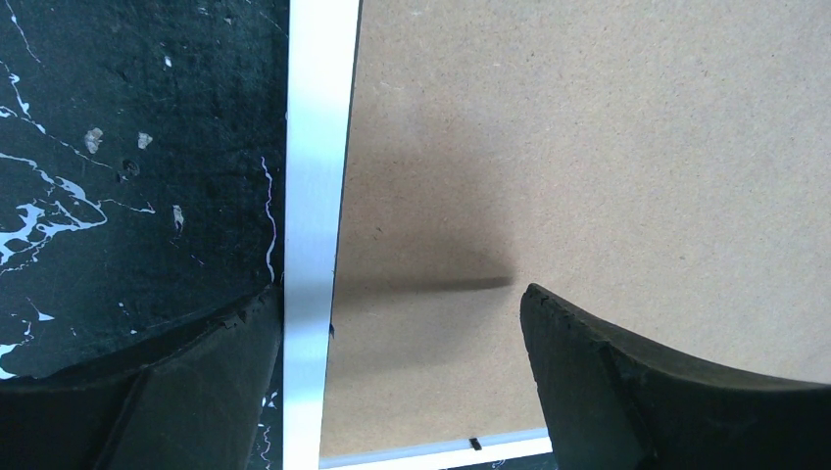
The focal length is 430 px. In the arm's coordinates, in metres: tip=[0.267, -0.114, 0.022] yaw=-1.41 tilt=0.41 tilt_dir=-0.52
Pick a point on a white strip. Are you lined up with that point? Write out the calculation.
White strip: pixel (310, 203)
Where the gripper would land: (399, 285)
Gap right in the image ~ -0.027 m
Gap up in the image ~ 0.038 m
Image right, in the arm's axes = (cos(yaw), sin(yaw)) = (cos(-1.41), sin(-1.41)) = (0.160, -0.987)
Image up, in the arm's axes = (-sin(yaw), cos(yaw)) = (0.987, 0.160)
Move = gap right * image right + gap up * image up = -0.027 * (0.160, -0.987) + 0.038 * (0.987, 0.160) = (0.033, 0.033) m
Target = tip + move = (0.267, -0.114) + (0.033, 0.033) = (0.300, -0.081) m
Distance to move = sqrt(0.033**2 + 0.033**2) = 0.047 m
Lined up (within 0.02 m)? 0.047 >= 0.02, so no
